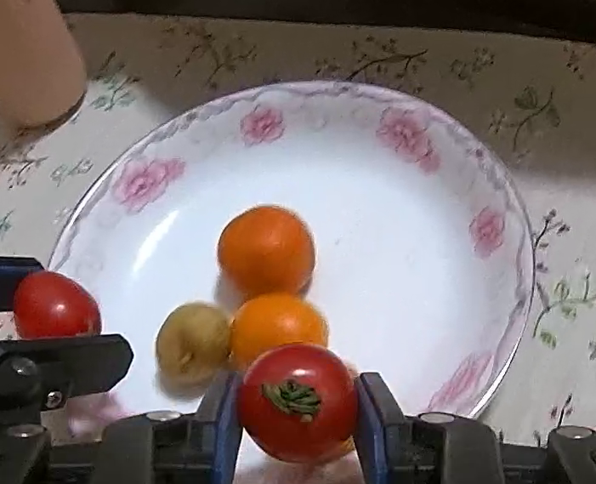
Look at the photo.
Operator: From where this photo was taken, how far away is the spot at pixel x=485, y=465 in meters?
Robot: About 0.082 metres.
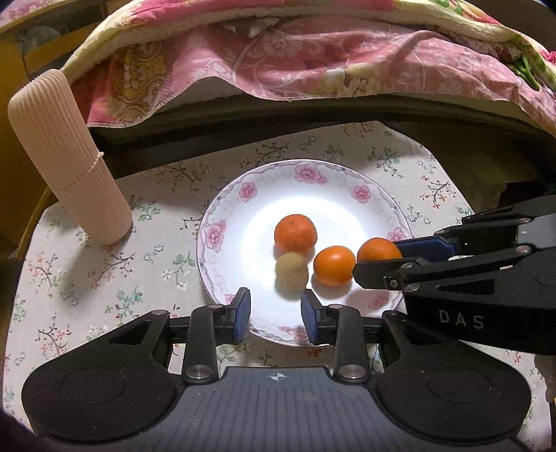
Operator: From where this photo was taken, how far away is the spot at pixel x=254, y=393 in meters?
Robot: About 0.050 metres.
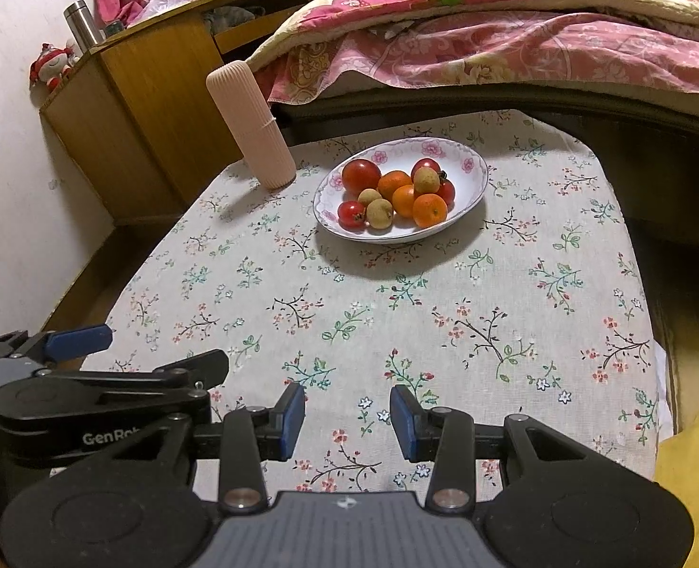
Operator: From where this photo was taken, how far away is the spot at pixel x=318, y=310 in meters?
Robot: About 0.309 metres.
